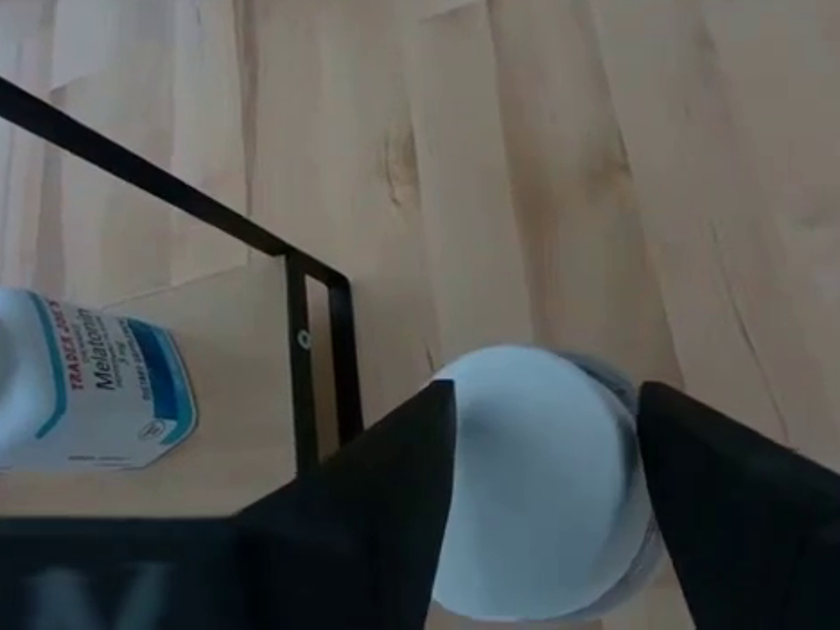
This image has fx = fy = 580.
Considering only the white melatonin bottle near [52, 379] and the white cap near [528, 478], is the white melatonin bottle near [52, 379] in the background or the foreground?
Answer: The background.
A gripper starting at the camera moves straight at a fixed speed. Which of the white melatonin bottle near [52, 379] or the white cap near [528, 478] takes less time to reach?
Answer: The white cap.
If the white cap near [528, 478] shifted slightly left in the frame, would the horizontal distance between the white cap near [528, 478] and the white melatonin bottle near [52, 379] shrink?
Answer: Yes.
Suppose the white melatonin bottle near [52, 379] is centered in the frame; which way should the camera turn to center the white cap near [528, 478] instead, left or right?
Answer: Right.
